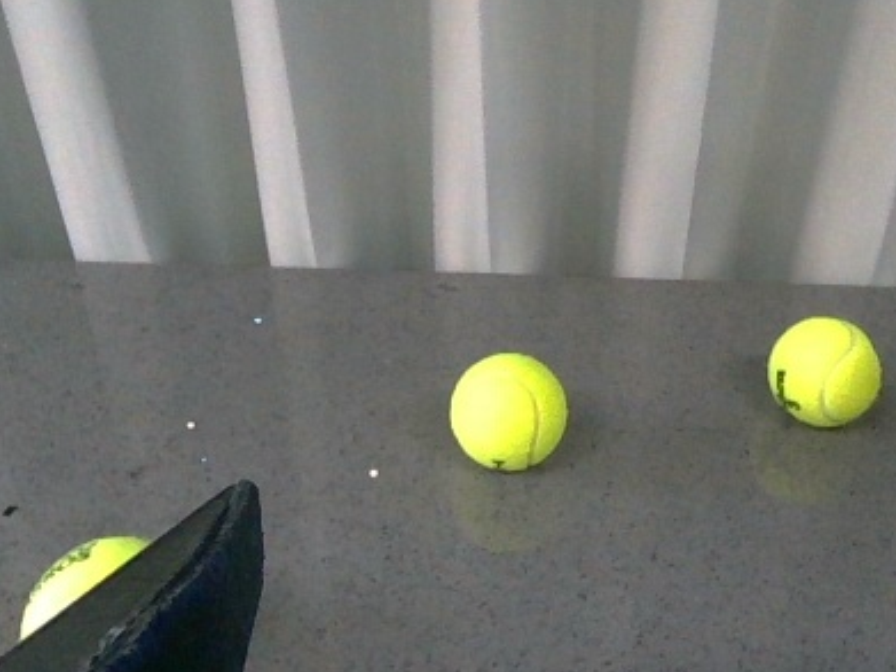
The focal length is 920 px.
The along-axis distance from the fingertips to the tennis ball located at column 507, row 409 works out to 13.2in.
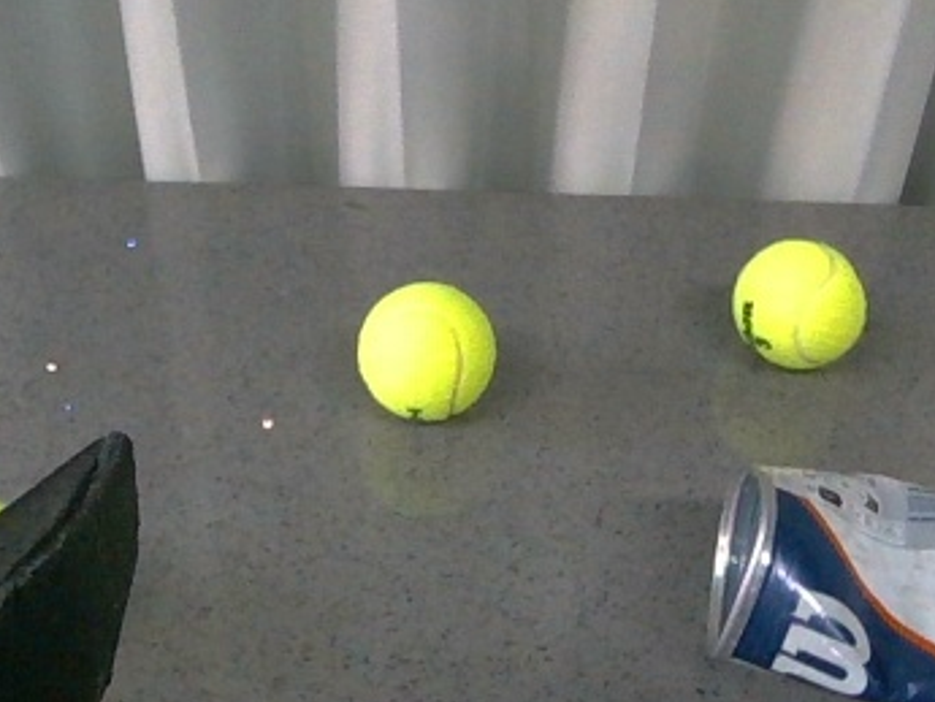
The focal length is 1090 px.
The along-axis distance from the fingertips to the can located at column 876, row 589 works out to 7.1in.
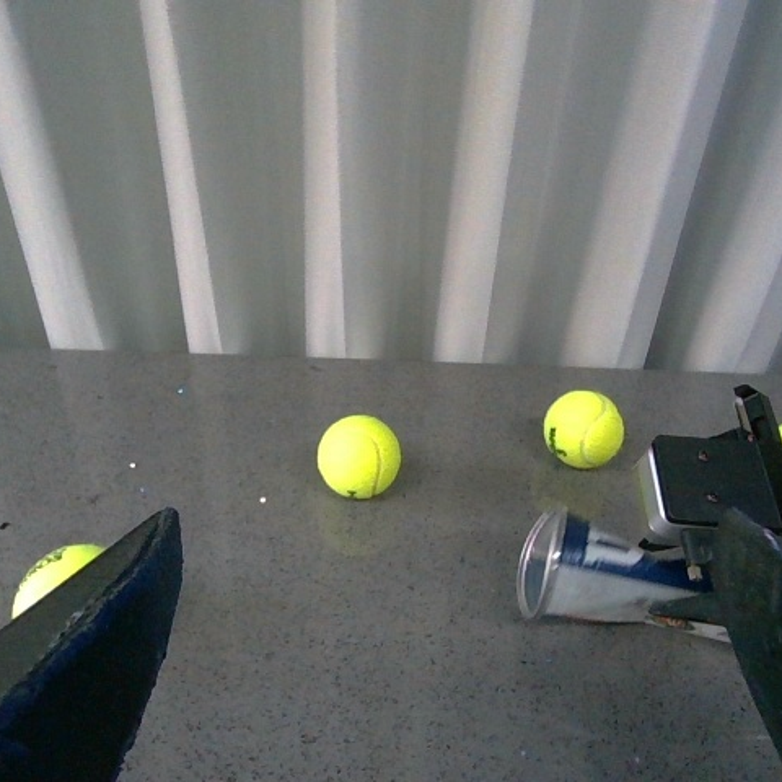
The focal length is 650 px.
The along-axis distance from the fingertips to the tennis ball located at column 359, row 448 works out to 13.4in.
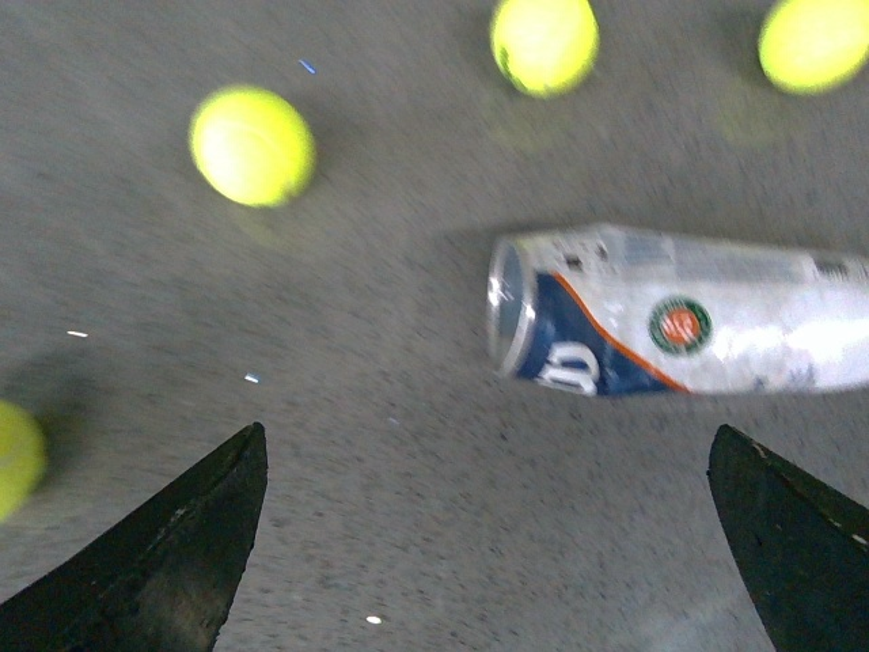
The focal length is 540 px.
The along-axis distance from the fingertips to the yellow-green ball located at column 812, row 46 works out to 10.9in.
